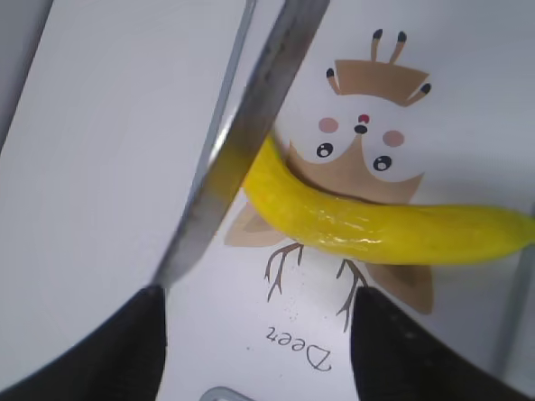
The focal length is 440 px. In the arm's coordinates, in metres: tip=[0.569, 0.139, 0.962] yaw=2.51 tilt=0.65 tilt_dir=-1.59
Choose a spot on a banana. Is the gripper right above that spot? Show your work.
Banana: pixel (373, 233)
Where the gripper would land: (361, 290)
Gap right in the image ≈ 0.013 m
Gap up in the image ≈ 0.033 m
Image right, in the arm's axes = (cos(yaw), sin(yaw)) = (cos(2.51), sin(2.51)) = (-0.807, 0.590)
Image up, in the arm's axes = (-sin(yaw), cos(yaw)) = (-0.590, -0.807)
Move = gap right * image right + gap up * image up = 0.013 * (-0.807, 0.590) + 0.033 * (-0.590, -0.807) = (-0.030, -0.019) m
Target = tip + move = (0.569, 0.139) + (-0.030, -0.019) = (0.539, 0.120) m
Length of the move = sqrt((-0.030)^2 + (-0.019)^2) = 0.036 m
Lined up (within 0.02 m)? 0.036 >= 0.02, so no
